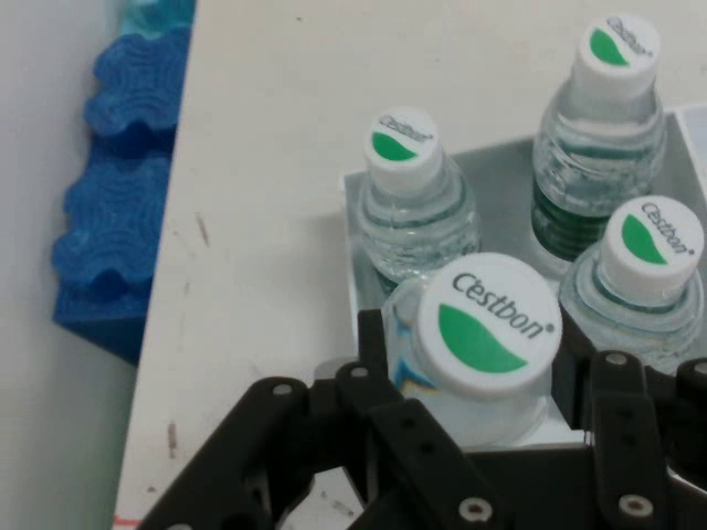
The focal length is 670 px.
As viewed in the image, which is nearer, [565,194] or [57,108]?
[565,194]

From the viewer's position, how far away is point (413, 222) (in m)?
0.298

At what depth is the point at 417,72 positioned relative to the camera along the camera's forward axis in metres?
0.524

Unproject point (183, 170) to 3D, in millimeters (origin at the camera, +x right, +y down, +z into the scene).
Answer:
(-134, -74, 527)

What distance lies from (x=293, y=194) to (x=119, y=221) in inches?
6.86

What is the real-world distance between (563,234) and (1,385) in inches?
17.60

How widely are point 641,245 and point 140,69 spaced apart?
0.546 m

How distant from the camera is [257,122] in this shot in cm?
53.3

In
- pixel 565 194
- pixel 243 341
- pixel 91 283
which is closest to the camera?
pixel 565 194

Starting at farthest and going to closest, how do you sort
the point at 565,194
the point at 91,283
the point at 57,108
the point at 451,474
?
the point at 57,108, the point at 91,283, the point at 565,194, the point at 451,474

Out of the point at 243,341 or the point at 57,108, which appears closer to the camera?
the point at 243,341

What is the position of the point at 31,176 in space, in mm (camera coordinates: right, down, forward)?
(-281, -77, 588)

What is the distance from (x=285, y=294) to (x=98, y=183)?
0.795 feet

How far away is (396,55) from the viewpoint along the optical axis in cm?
53.4

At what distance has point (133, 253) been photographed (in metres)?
0.559

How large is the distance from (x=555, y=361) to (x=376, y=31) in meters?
0.434

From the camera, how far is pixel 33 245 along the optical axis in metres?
0.586

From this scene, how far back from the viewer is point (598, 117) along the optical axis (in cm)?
29.7

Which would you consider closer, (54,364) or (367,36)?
(367,36)

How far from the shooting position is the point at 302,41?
0.559 metres

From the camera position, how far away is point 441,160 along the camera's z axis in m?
0.280

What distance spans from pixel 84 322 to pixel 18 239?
0.090 meters

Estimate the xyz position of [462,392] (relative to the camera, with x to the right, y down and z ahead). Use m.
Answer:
(0.026, 0.032, 0.164)
